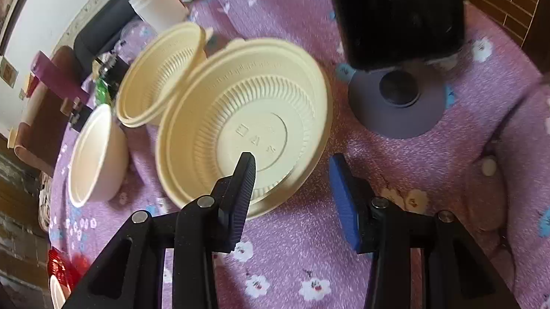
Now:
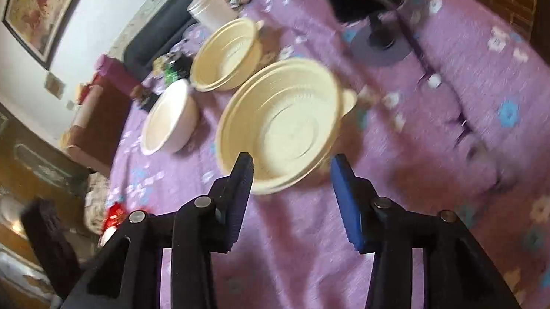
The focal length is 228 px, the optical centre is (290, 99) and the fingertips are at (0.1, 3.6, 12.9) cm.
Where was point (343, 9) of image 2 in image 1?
[363, 47]
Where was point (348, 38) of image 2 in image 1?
[344, 75]
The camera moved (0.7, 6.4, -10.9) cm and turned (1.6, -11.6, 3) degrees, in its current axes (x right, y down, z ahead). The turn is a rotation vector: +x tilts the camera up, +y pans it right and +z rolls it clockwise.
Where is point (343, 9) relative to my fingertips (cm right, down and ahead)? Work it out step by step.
In image 1: (363, 47)
Lens distortion: small
Corrected for the turn = (363, 47) rotated by (-1.6, 11.6, -3) degrees = (414, 44)
Shift in x = 414 - 343 = 71 px
Pixels from centre = 414 - 290 = 124 px
Depth = (focal length * move right - pixels from centre * move ahead) / shift = (228 * 0.7 - 124 * (-10.9)) / 71 = (159.6 - (-1351.6)) / 71 = 1511.2 / 71 = 21.3 cm
Right of the camera ~ 5.4 cm
Down from the camera ~ -9.0 cm
Offset = (right, down, depth) - fingertips = (5.4, -9.0, 21.3) - (0.1, 3.6, 12.9) = (5.3, -12.6, 8.4) cm
Between the fingers? no
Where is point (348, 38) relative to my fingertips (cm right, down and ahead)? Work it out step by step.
In image 1: (344, 75)
Lens distortion: small
Corrected for the turn = (344, 75) rotated by (-1.6, 11.6, -3) degrees = (394, 76)
Shift in x = 394 - 348 = 46 px
Pixels from centre = 394 - 290 = 104 px
Depth = (focal length * move right - pixels from centre * move ahead) / shift = (228 * 0.7 - 104 * (-10.9)) / 46 = (159.6 - (-1133.6)) / 46 = 1293.2 / 46 = 28.1 cm
Right of the camera ~ 7.5 cm
Down from the camera ~ -7.9 cm
Offset = (right, down, depth) - fingertips = (7.5, -7.9, 28.1) - (0.1, 3.6, 12.9) = (7.4, -11.5, 15.2) cm
Between the fingers? no
